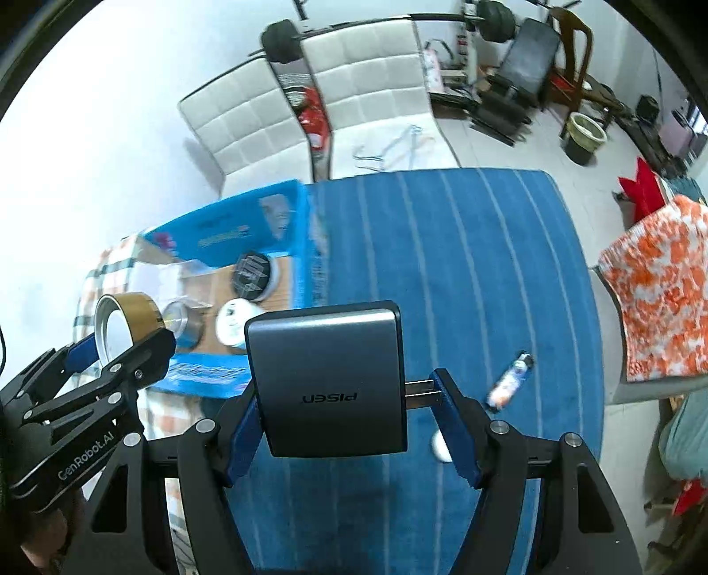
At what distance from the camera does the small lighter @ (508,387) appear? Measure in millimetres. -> 270
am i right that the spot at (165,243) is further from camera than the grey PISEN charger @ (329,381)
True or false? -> true
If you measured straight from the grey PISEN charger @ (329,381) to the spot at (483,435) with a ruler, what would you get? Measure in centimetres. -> 5.5
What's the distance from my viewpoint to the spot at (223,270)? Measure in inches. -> 16.6
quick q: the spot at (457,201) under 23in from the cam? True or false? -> true
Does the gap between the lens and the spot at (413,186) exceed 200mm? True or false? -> true
